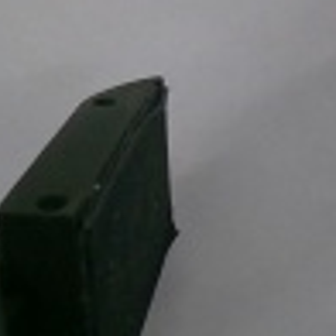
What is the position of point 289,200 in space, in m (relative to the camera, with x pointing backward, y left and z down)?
(-0.130, -0.022, 0.006)

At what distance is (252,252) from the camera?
127 mm

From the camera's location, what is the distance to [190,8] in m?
0.141

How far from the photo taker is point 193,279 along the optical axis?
0.124 metres

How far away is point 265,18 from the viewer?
142 millimetres

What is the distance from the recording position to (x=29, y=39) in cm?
13.4

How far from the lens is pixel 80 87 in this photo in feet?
0.434

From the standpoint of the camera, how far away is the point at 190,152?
5.15 inches

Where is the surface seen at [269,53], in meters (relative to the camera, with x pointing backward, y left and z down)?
(-0.140, -0.019, -0.022)

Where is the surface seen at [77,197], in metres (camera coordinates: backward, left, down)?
(-0.073, 0.008, 0.003)

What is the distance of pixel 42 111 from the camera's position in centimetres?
13.0

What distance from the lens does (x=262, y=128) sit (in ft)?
0.441
